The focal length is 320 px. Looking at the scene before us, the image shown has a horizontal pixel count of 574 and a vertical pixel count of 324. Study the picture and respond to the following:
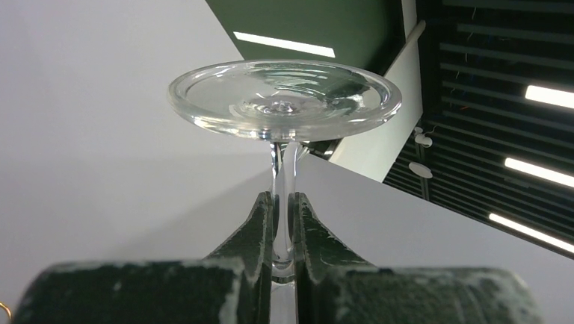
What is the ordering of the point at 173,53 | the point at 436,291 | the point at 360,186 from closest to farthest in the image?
the point at 436,291 → the point at 173,53 → the point at 360,186

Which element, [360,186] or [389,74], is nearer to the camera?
[360,186]

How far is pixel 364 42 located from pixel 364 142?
0.546 m

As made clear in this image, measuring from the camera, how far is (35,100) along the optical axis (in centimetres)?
54.6

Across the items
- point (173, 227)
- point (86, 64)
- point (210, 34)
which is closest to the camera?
point (86, 64)

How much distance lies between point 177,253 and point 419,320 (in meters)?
0.960

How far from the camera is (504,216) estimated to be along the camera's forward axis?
283.3 cm

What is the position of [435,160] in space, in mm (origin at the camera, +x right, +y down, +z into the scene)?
(1279, -10, 2748)

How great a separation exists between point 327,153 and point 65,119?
3.859 ft

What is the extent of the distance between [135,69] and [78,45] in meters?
0.106

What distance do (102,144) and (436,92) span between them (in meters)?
2.015

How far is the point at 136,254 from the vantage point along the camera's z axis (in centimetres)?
80.3

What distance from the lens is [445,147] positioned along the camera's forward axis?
8.250ft

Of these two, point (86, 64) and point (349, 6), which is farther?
point (349, 6)

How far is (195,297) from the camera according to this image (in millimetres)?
32

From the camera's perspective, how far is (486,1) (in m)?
1.412

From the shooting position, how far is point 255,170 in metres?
1.031

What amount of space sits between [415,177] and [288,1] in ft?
8.249

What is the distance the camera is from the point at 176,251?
0.899 m

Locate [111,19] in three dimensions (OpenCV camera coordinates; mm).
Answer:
(-319, -260, 589)

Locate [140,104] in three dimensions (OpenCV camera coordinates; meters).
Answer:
(-0.307, -0.122, 0.683)

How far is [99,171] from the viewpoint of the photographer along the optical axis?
0.668 m

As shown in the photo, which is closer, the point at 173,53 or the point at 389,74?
the point at 173,53
